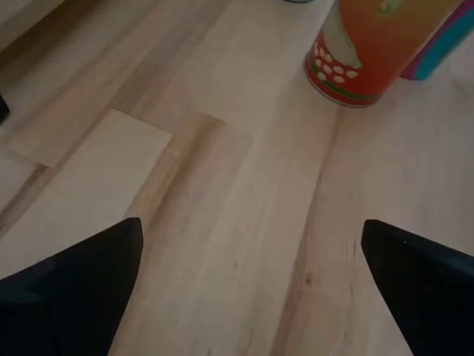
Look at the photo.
Q1. The orange can located at 375,49: how far above or below the gripper axis, as the wrist camera sees it? [centimeters] Count down as positive.
A1. -6

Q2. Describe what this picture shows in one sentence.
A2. Two dark gripper fingers reach over a light wooden surface, with an orange-red cylindrical container and a partly visible pink and teal item near the top right.

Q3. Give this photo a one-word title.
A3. Tabletop

Q4. In this picture, the orange can located at 375,49 is left of the gripper or right?
A4. right

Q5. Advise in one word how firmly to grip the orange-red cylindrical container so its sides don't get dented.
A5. Gently

Q6. how far is the orange can located at 375,49 in front of gripper along the direction its pointing
[centimeters]
A6. 10

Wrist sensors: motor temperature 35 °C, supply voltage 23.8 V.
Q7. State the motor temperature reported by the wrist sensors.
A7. 35 °C

